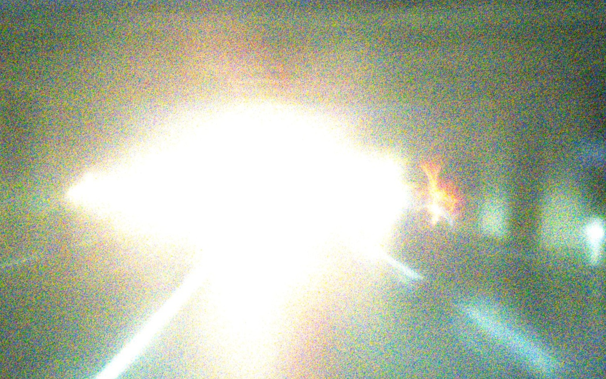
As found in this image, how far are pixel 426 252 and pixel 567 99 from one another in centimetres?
4306

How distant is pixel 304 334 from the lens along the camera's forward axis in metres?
7.24

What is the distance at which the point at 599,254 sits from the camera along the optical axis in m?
15.3

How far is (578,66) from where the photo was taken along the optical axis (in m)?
15.2

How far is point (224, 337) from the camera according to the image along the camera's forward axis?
711 centimetres

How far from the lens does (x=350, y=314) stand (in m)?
8.27

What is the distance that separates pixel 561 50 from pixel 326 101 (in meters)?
14.3

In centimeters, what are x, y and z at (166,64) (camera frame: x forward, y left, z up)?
(2233, 452, 391)

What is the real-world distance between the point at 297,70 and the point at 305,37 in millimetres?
3095

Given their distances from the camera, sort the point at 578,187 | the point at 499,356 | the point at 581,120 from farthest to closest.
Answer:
the point at 581,120, the point at 578,187, the point at 499,356

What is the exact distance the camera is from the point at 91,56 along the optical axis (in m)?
23.1

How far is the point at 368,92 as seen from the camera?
25.7 metres

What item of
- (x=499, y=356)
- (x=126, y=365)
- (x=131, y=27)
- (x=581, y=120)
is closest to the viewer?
(x=126, y=365)

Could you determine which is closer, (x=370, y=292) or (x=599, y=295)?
(x=599, y=295)

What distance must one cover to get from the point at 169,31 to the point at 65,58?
4715 millimetres

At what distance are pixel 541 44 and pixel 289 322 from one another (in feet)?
37.1

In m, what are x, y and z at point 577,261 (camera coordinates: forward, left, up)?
(15.77, -6.35, -1.58)

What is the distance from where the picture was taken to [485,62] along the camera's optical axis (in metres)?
19.7

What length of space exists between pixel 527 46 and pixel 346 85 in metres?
8.01

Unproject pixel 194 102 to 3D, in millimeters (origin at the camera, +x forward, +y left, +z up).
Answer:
(33049, 5300, 4020)

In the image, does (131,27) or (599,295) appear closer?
(599,295)

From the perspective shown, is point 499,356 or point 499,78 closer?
point 499,356

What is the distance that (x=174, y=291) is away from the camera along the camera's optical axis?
9386 mm
